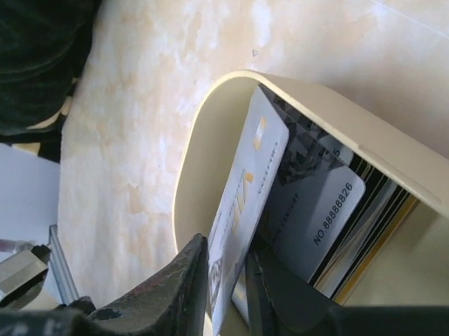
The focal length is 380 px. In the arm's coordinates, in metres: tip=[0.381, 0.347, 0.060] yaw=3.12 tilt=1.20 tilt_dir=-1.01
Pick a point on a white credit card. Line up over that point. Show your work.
White credit card: pixel (253, 164)
Where the gripper would land: (228, 239)
Error right in the picture: about 0.023 m
Error up in the picture: about 0.028 m
Picture right, in the arm's axes = (cos(yaw), sin(yaw)) = (cos(3.12), sin(3.12)) = (-1.000, 0.022)
Picture up, in the arm's axes = (-sin(yaw), cos(yaw)) = (-0.022, -1.000)
Move = error right * picture right + error up * picture up = 0.023 * (-1.000, 0.022) + 0.028 * (-0.022, -1.000) = (-0.024, -0.027) m
New position = tip + move = (0.381, 0.347) + (-0.024, -0.027) = (0.357, 0.320) m
Distance to move = sqrt((-0.024)^2 + (-0.027)^2) = 0.036 m
Lined up already (within 0.02 m)? 0.036 >= 0.02, so no
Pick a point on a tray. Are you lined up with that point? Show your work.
Tray: pixel (410, 164)
Where the gripper would land: (228, 239)
Error right in the picture: about 0.071 m
Error up in the picture: about 0.026 m
Picture right, in the arm's axes = (cos(yaw), sin(yaw)) = (cos(3.12), sin(3.12)) = (-1.000, 0.022)
Picture up, in the arm's axes = (-sin(yaw), cos(yaw)) = (-0.022, -1.000)
Move = error right * picture right + error up * picture up = 0.071 * (-1.000, 0.022) + 0.026 * (-0.022, -1.000) = (-0.072, -0.024) m
New position = tip + move = (0.381, 0.347) + (-0.072, -0.024) = (0.309, 0.323) m
Distance to move = sqrt((-0.072)^2 + (-0.024)^2) = 0.076 m
Lined up (within 0.02 m)? 0.076 >= 0.02, so no
